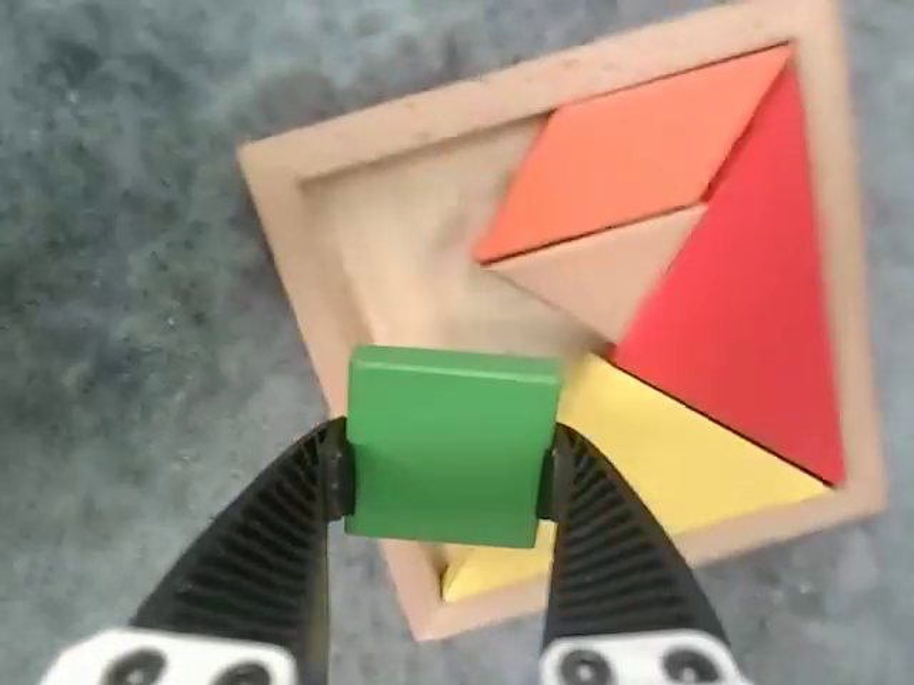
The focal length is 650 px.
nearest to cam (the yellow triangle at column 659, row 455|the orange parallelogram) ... The orange parallelogram
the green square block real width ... 1.4 inches
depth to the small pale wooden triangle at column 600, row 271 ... 5.5 inches
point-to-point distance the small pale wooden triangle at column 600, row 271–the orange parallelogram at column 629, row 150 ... 1.0 inches
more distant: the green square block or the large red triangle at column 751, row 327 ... The large red triangle
